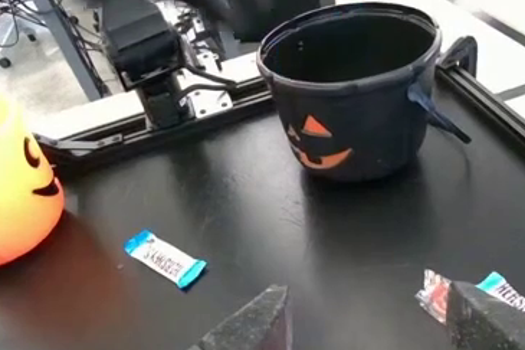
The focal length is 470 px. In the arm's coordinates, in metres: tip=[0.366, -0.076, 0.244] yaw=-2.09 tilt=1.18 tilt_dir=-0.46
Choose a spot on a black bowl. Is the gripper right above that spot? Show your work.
Black bowl: pixel (348, 91)
Where the gripper would land: below the image
Gap right in the image ≈ -0.004 m
Gap up in the image ≈ 0.302 m
Image right, in the arm's axes = (cos(yaw), sin(yaw)) = (cos(-2.09), sin(-2.09)) = (-0.496, -0.868)
Image up, in the arm's axes = (-sin(yaw), cos(yaw)) = (0.868, -0.496)
Move = gap right × image right + gap up × image up = -0.004 × (-0.496, -0.868) + 0.302 × (0.868, -0.496) = (0.264, -0.146) m
New position = tip + move = (0.366, -0.076) + (0.264, -0.146) = (0.630, -0.222) m
Length of the move = √(0.264² + (-0.146)²) = 0.302 m
Lined up (within 0.02 m)? 0.302 ≥ 0.02, so no
